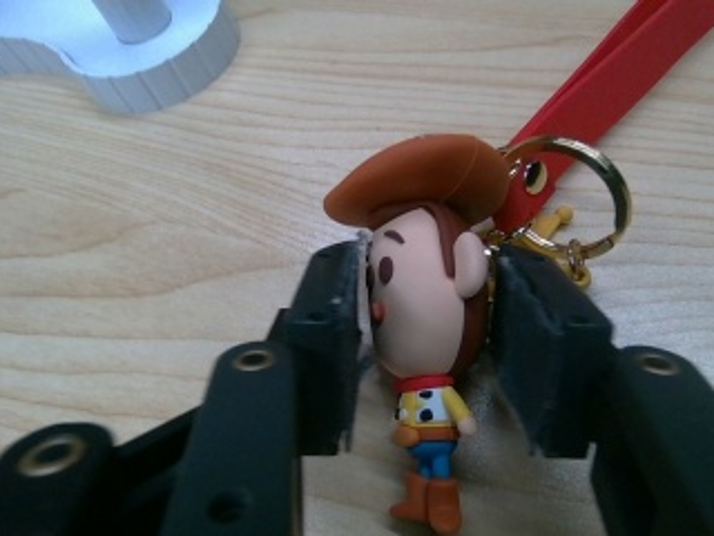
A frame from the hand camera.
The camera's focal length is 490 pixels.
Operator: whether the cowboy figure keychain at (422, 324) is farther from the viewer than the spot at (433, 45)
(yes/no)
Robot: no
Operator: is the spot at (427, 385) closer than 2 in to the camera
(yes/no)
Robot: no
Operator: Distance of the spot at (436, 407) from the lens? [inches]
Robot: 3.1 in
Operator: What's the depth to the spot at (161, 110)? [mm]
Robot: 167 mm
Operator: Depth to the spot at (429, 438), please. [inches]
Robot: 3.1 in
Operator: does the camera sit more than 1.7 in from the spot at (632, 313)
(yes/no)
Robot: yes
